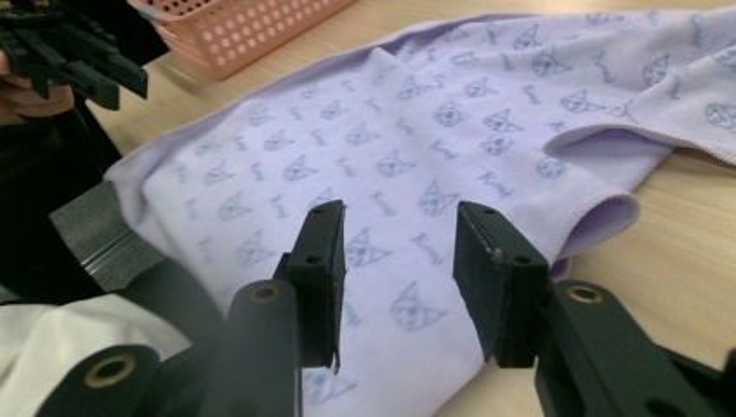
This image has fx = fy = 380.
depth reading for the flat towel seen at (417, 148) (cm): 29.8
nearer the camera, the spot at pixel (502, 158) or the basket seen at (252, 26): spot at pixel (502, 158)
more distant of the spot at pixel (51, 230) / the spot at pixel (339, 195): spot at pixel (51, 230)
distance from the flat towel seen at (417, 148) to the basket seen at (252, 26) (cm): 29.6
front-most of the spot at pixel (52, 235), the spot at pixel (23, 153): spot at pixel (23, 153)
